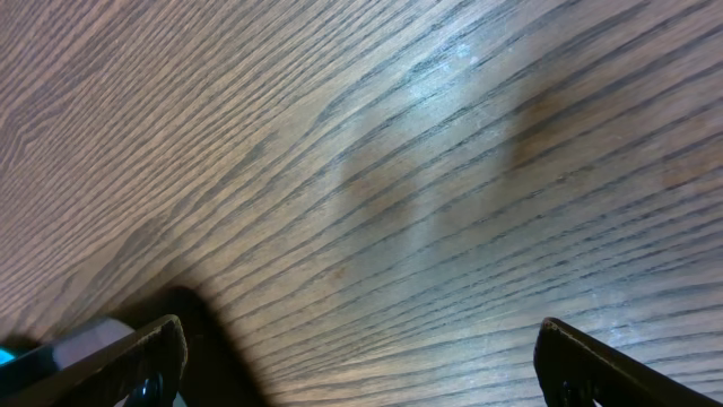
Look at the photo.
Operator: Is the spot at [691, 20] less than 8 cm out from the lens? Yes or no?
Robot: No
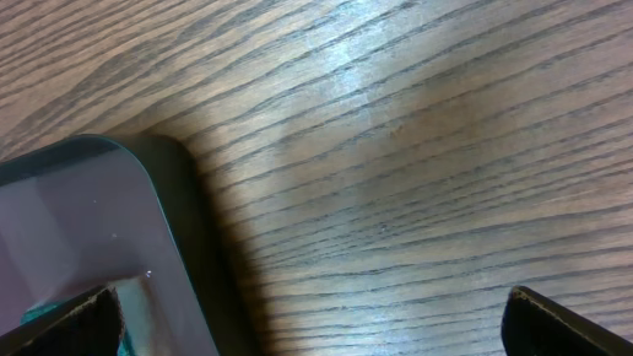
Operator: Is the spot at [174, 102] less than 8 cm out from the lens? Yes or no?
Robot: No
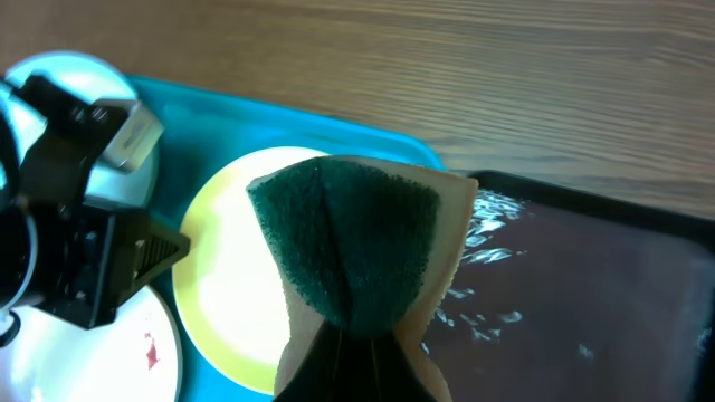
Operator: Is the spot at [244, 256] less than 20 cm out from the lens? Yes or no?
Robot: No
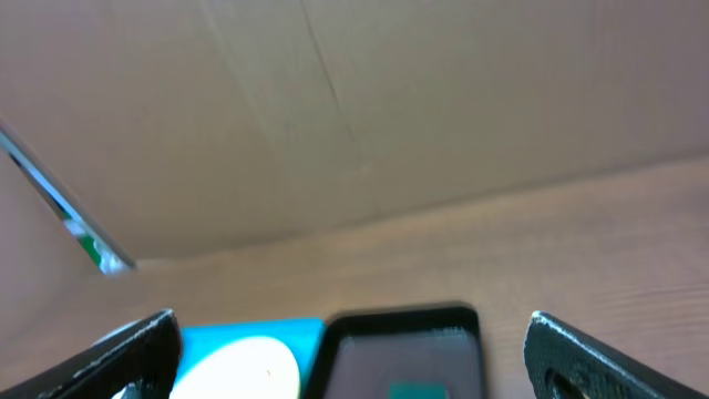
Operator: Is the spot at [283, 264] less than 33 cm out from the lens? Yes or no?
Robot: No
